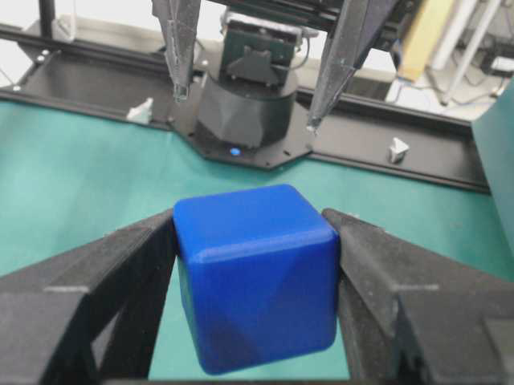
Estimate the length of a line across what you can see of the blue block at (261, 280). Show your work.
Actual size ~ 4.8 cm
Opposite edges: (248, 190), (274, 360)
Size in pixels = sqrt((274 - 248)**2 + (360 - 190)**2) = 172 px
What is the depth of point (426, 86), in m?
1.670
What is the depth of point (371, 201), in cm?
65.9
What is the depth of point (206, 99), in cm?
64.8
